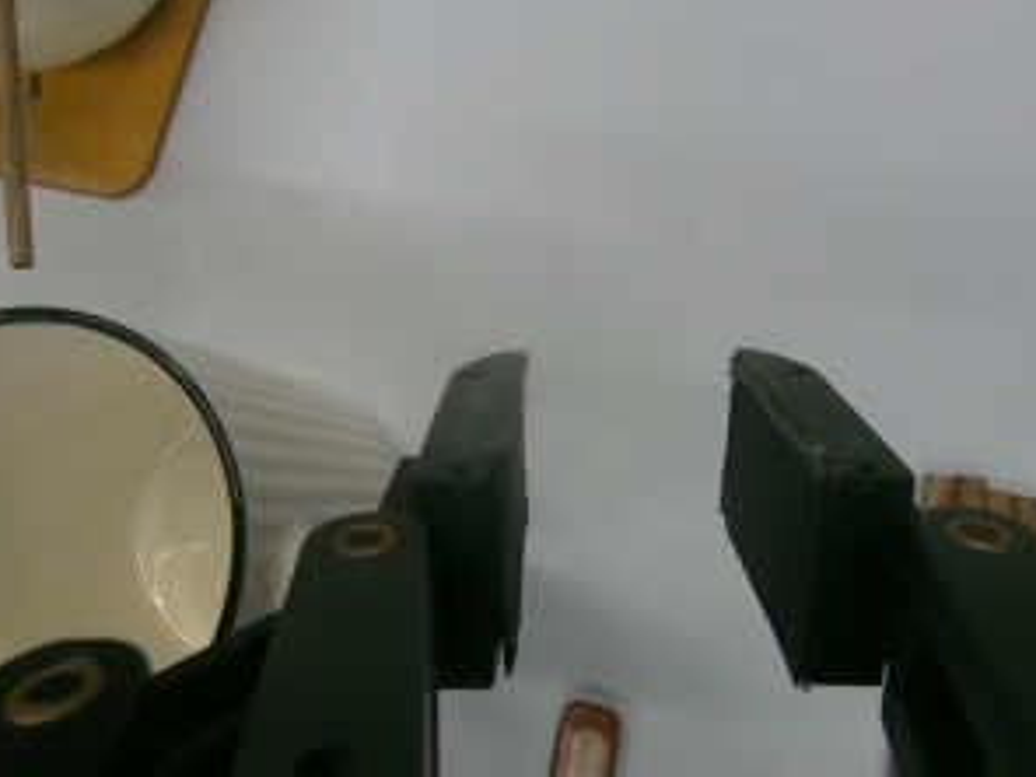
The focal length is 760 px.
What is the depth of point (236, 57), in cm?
24.9
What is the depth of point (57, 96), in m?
0.25
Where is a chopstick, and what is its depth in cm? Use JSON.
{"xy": [5, 103], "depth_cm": 17.0}
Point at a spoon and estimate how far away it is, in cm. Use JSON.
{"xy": [589, 743], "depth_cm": 19.4}
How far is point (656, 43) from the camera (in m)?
0.23
